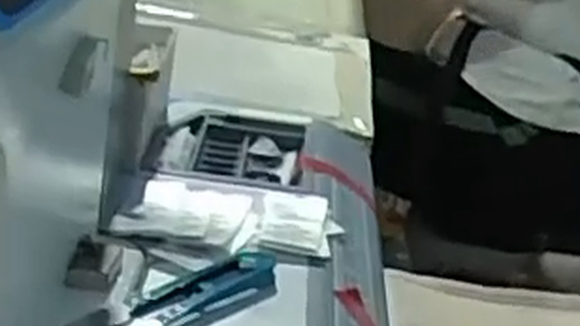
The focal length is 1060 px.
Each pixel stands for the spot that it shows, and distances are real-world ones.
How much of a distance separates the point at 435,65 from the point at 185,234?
956 millimetres

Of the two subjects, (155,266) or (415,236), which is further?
(415,236)

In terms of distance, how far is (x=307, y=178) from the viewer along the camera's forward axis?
2.016ft

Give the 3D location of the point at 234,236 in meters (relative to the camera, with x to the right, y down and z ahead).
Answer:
(-0.027, 0.036, 0.519)

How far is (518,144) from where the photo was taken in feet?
4.337

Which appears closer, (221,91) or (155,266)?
(155,266)

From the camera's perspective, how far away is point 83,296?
0.450m

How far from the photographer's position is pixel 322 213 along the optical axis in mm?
562

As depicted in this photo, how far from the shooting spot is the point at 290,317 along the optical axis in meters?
0.473

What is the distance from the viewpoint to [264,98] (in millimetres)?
744

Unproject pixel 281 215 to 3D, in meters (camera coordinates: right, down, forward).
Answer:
(-0.004, 0.028, 0.556)

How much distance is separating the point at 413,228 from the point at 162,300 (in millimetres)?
926

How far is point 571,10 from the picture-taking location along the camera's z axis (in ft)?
4.257

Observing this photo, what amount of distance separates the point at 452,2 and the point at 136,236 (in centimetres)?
92.7

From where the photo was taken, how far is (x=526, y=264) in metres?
1.410

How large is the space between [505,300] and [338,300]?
2.184ft

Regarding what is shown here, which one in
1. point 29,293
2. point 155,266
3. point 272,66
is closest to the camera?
point 29,293

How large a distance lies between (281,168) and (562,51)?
793 mm

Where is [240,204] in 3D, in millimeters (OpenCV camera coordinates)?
(-26, 22, 551)

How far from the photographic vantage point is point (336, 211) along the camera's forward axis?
0.581m

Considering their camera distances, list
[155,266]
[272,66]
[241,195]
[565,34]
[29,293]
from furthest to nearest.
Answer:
[565,34] > [272,66] > [241,195] > [155,266] > [29,293]

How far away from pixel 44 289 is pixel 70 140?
10.3 centimetres

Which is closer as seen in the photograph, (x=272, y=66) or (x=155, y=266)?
(x=155, y=266)
